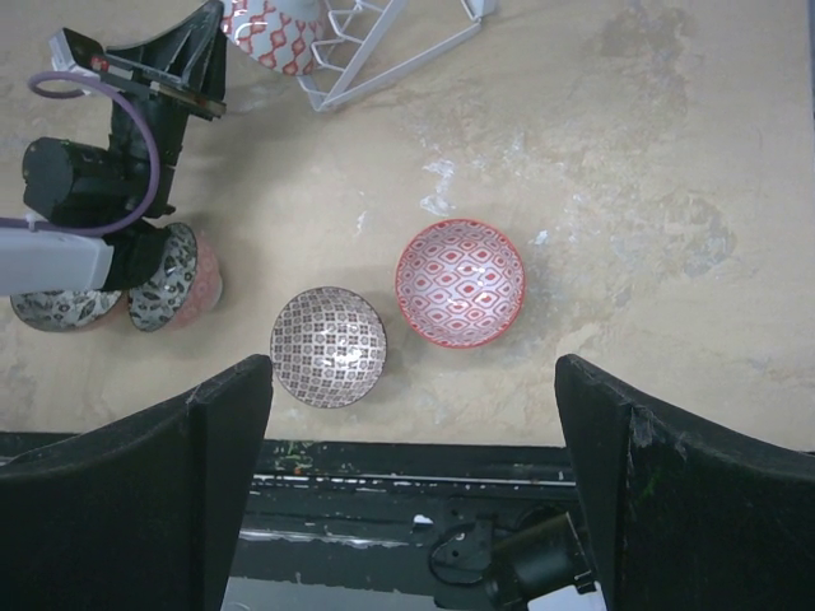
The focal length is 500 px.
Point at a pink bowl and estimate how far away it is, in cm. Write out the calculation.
Location: (460, 273)
Endpoints: (460, 219), (460, 348)
Apparent size = 348 − 219 = 129 px
Actual size ≈ 11.7 cm
Depth = focal length × actual size / apparent size = 500 × 11.7 / 129 = 45.3 cm
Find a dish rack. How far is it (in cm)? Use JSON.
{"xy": [324, 101], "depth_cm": 53.0}
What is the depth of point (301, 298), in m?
0.48
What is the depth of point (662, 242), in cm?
47.5
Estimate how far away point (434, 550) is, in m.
0.50
